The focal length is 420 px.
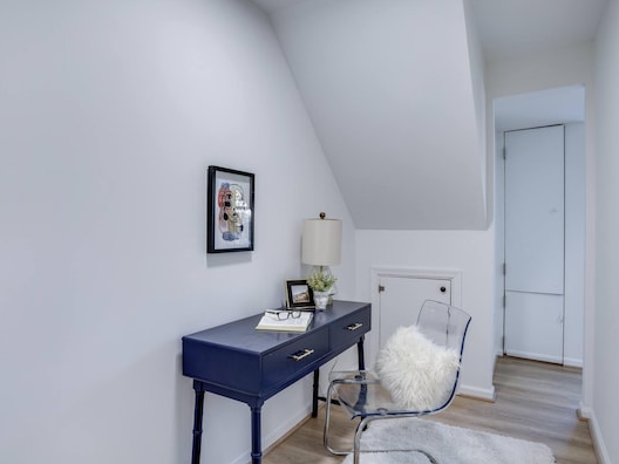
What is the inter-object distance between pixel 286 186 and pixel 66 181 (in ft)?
4.66

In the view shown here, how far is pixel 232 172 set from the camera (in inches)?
81.8

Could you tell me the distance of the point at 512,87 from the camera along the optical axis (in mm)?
3258

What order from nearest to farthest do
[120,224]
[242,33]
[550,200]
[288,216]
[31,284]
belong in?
[31,284]
[120,224]
[242,33]
[288,216]
[550,200]

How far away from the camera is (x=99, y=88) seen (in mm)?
1471

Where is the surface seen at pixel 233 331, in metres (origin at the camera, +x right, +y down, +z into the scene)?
(-0.35, 0.45, 1.88)

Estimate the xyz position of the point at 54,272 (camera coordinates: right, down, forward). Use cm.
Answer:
(-83, 13, 132)

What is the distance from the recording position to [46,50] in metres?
1.30

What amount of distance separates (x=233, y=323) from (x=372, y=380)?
2.60 ft

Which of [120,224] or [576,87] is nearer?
[120,224]

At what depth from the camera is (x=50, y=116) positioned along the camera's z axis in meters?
1.31

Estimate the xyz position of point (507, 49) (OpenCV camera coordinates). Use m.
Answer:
(1.42, -1.31, 3.11)

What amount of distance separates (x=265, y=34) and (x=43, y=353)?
79.2 inches

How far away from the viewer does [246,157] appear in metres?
2.23

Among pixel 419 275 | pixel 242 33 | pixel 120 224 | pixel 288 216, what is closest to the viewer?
pixel 120 224

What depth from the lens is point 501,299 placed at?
433 cm

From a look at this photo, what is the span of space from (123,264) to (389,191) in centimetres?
217

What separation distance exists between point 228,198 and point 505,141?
3.40 m

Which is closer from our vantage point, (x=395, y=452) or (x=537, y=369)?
(x=395, y=452)

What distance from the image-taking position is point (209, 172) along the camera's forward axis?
76.9 inches

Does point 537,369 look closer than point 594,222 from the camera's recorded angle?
No

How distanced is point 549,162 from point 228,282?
3.52 m

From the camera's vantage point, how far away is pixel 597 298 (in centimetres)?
275
